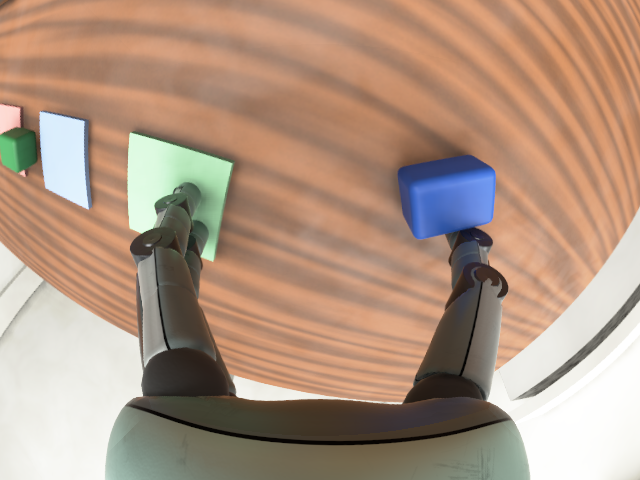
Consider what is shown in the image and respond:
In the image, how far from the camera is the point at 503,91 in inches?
3.41

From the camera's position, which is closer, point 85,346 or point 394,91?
point 394,91

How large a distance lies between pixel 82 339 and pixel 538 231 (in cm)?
226.6

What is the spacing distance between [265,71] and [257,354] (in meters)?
0.226

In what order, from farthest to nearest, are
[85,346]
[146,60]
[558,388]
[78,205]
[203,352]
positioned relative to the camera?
1. [85,346]
2. [558,388]
3. [78,205]
4. [146,60]
5. [203,352]

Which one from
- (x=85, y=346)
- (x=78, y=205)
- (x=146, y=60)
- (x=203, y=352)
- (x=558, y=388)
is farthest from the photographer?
(x=85, y=346)

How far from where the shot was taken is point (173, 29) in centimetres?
7.5

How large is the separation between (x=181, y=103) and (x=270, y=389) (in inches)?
74.86

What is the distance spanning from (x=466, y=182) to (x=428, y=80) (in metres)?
0.050

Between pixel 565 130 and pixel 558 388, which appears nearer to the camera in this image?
pixel 565 130

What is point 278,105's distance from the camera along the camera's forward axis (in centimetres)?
10.1

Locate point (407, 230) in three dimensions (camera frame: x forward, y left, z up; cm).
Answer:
(13.5, -5.0, 0.5)

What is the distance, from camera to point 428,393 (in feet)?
0.150

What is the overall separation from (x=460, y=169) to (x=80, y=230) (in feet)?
0.887

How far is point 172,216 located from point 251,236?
0.192ft

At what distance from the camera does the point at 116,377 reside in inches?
43.28

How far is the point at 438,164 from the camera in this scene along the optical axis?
103mm

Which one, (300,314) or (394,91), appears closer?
(394,91)

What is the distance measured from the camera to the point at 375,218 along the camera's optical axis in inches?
5.20

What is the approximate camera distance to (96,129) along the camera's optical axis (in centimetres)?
10.0

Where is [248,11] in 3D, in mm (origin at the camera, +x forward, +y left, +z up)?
(74, 32, 101)

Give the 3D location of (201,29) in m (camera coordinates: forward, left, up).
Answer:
(0.077, 0.055, 0.098)

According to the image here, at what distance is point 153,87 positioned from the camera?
0.299ft
